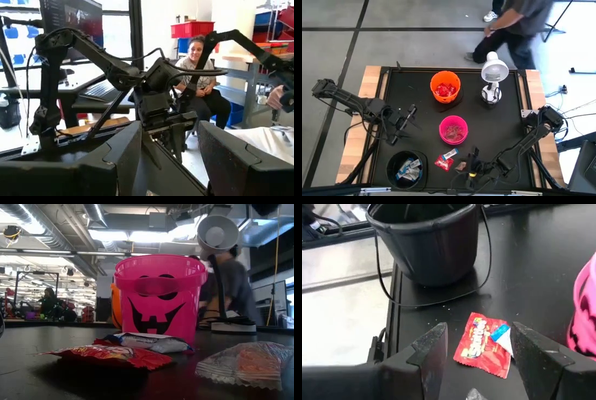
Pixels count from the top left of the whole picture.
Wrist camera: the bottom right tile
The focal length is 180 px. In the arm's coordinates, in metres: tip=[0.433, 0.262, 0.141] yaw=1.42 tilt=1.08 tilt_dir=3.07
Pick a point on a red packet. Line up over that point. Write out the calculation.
Red packet: at (481, 344)
Going straight down, the gripper lands at: (489, 390)
Error right in the picture ≈ -0.006 m
Error up in the picture ≈ 0.055 m
Picture right, in the arm's axes = (cos(yaw), sin(yaw)) = (cos(1.42), sin(1.42)) = (0.150, 0.989)
Picture up, in the arm's axes = (-sin(yaw), cos(yaw)) = (-0.989, 0.150)
Move = error right × picture right + error up × picture up = -0.006 × (0.150, 0.989) + 0.055 × (-0.989, 0.150) = (-0.055, 0.002) m
Goal = tip + move = (0.433, 0.262) + (-0.055, 0.002) = (0.378, 0.264) m
Length of the move = √((-0.055)² + 0.002²) = 0.055 m
Already lined up (within 0.02 m)? 0.055 ≥ 0.02, so no
